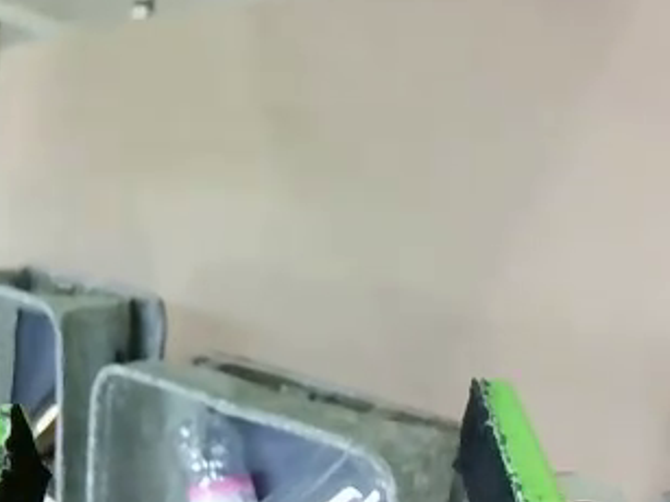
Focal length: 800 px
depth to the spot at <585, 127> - 50.7 centimeters.
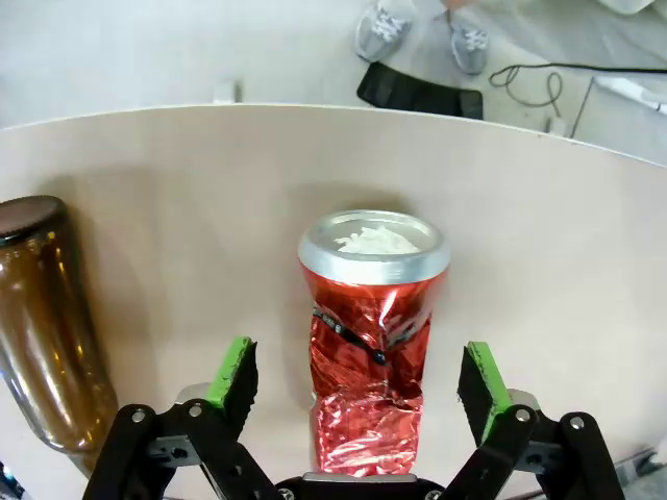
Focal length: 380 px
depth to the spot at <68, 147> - 10.9 centimeters.
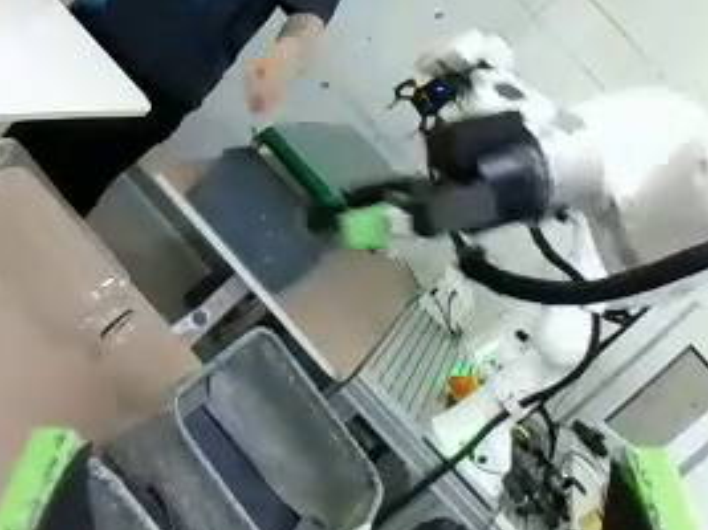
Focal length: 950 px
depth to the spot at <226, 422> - 108.2 centimeters.
